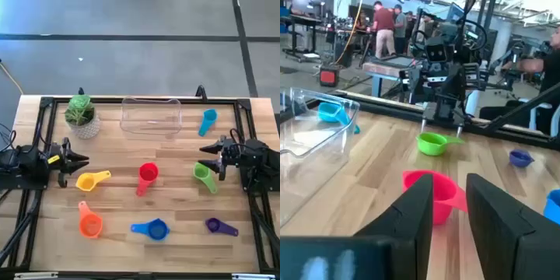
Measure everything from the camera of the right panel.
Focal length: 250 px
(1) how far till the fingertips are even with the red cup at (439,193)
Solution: Looking down the gripper's axis, the fingertips are behind the red cup at (439,193) by 23.4cm.
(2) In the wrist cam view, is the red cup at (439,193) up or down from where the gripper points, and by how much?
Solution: To line the gripper up with the red cup at (439,193) in its own frame, it must move 14.6cm down.
